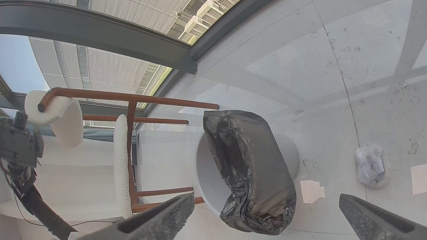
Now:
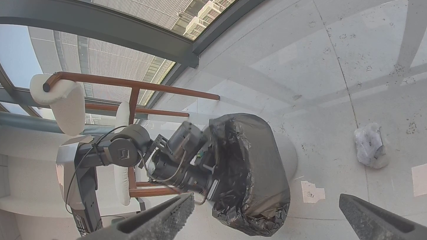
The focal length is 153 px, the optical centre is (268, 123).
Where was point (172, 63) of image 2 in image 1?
[170, 68]
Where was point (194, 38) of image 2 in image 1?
[192, 41]
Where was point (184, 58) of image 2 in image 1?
[182, 64]
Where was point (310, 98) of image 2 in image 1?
[312, 113]
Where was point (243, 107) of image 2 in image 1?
hidden
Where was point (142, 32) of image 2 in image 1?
[139, 38]
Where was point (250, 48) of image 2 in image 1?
[250, 56]
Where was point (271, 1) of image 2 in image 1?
[272, 6]
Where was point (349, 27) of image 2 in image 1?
[353, 39]
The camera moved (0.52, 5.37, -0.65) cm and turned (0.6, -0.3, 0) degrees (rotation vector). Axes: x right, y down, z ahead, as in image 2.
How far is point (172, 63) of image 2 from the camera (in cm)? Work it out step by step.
Same point in image 1: (170, 68)
Lens distortion: too large to triangulate
Depth by eye ≈ 107.0 cm
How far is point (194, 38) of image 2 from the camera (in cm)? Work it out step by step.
Same point in image 1: (192, 41)
Lens distortion: too large to triangulate
Depth by eye ≈ 90.5 cm
